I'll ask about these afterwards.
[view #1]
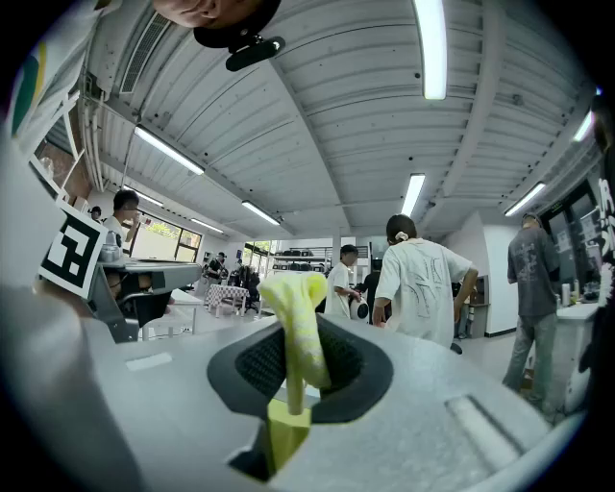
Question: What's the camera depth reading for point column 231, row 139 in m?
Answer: It's roughly 1.72 meters from the lens.

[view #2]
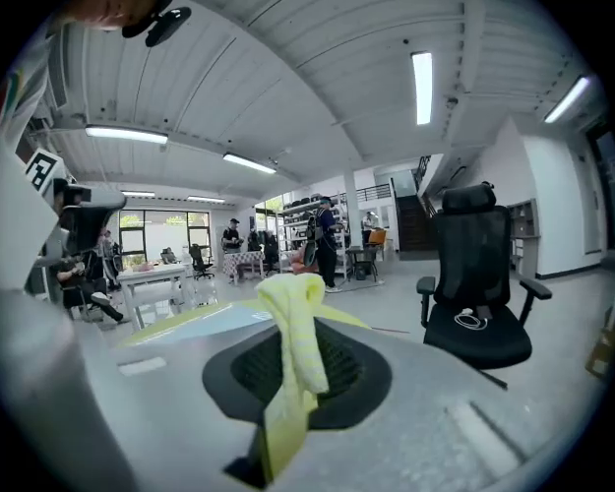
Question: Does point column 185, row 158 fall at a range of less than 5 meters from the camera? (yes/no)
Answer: Yes

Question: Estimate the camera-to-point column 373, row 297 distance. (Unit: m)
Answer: About 2.16 meters from the camera.

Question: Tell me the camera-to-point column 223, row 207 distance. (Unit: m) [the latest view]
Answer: About 5.15 meters from the camera.

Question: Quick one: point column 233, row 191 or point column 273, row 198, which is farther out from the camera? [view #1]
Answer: Looks like point column 273, row 198.

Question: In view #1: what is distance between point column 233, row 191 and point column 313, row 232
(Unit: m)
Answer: Straight line: 2.72 meters.

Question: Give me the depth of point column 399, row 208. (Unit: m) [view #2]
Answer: Roughly 4.93 meters.

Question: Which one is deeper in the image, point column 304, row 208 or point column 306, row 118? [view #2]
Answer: Point column 304, row 208 is further away.

